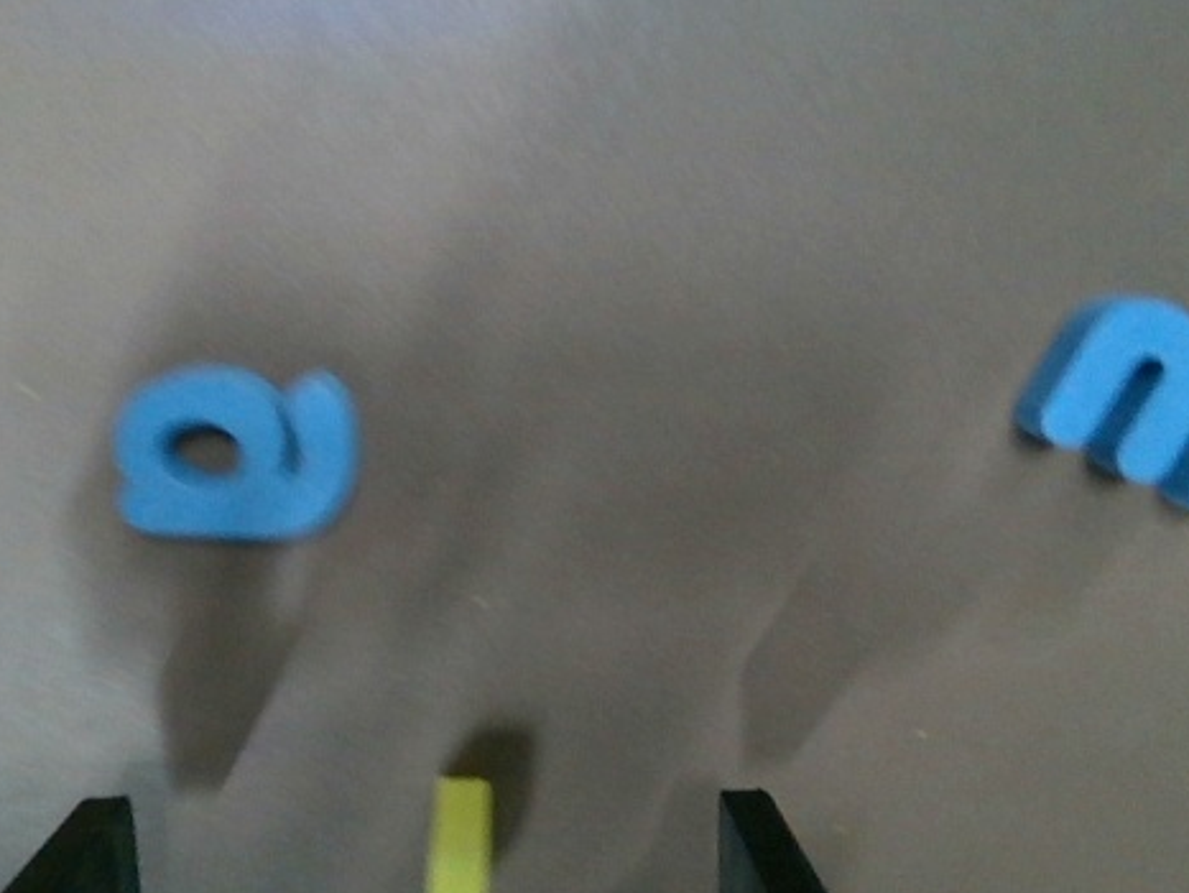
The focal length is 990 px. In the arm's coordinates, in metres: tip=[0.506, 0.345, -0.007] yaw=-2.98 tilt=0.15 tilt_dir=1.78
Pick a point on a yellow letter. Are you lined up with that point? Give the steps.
Yellow letter: at (457, 873)
Where the gripper would land: (430, 807)
Gap right in the image ≈ 0.006 m
Gap up in the image ≈ 0.004 m
Image right, in the arm's axes = (cos(yaw), sin(yaw)) = (cos(-2.98), sin(-2.98)) = (-0.987, -0.161)
Image up, in the arm's axes = (-sin(yaw), cos(yaw)) = (0.161, -0.987)
Move = gap right × image right + gap up × image up = 0.006 × (-0.987, -0.161) + 0.004 × (0.161, -0.987) = (-0.005, -0.005) m
New position = tip + move = (0.506, 0.345) + (-0.005, -0.005) = (0.501, 0.340) m
Length of the move = √((-0.005)² + (-0.005)²) = 0.007 m
Lined up (within 0.02 m)? 0.007 < 0.02, so yes
